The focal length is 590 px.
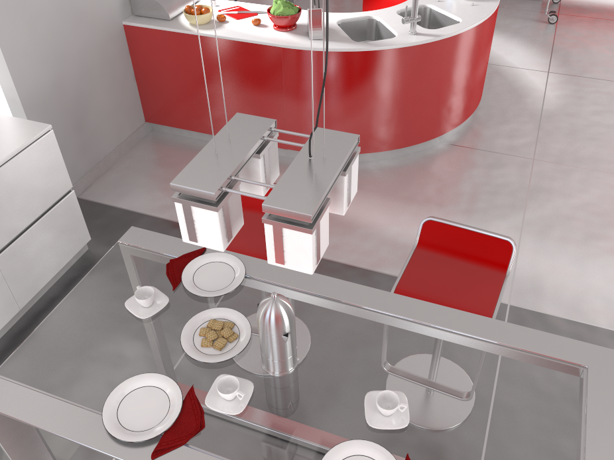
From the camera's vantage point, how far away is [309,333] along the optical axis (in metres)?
1.80

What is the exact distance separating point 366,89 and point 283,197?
2904 mm

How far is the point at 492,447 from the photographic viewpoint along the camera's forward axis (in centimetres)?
150

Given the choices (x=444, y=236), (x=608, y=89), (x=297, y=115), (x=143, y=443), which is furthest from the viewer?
(x=608, y=89)

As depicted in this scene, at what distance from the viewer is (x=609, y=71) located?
5.30 m

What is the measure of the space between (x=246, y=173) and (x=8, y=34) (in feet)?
8.47

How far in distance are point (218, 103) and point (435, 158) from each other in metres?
1.63

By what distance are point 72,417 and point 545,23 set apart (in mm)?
6164

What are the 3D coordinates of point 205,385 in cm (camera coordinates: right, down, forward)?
(-29, 44, 167)

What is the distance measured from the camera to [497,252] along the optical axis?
92.7 inches

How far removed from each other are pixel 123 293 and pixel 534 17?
5.87 meters

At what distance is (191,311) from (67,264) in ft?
6.23

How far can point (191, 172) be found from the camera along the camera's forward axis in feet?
3.92

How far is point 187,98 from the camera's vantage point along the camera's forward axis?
169 inches

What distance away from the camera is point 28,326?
316 centimetres

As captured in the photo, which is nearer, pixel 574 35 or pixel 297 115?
pixel 297 115

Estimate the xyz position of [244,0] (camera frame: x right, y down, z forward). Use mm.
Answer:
(-604, -2217, 5682)

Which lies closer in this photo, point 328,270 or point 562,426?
point 562,426

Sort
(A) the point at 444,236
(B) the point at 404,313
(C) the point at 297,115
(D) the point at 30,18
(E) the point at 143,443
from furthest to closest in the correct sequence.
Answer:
(C) the point at 297,115, (D) the point at 30,18, (A) the point at 444,236, (B) the point at 404,313, (E) the point at 143,443

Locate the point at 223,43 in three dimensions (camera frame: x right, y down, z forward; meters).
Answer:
(-0.55, -1.24, 3.90)

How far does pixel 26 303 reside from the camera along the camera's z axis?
323cm

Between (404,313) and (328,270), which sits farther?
(328,270)

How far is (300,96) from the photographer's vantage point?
394 cm
